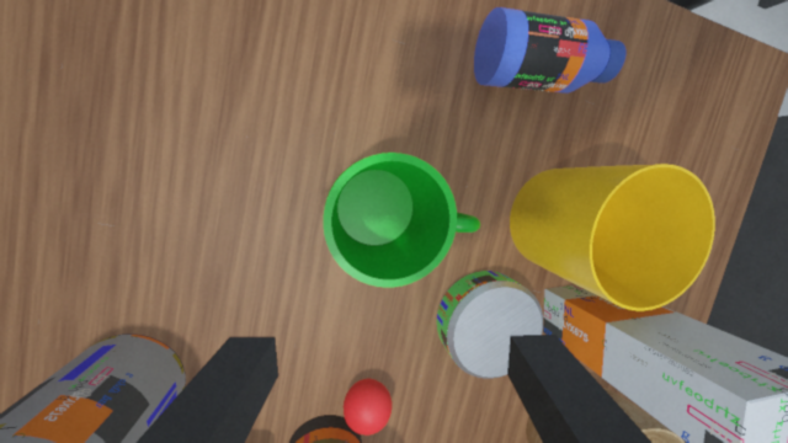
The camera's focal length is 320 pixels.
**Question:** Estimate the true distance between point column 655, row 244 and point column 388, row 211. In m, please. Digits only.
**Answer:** 0.205

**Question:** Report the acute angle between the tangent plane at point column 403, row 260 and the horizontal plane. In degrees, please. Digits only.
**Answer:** 87

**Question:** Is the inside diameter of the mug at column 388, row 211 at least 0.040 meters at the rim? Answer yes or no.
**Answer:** Yes.

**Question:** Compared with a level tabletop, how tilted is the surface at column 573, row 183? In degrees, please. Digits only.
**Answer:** 88

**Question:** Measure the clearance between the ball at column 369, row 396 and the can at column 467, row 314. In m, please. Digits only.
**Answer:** 0.059

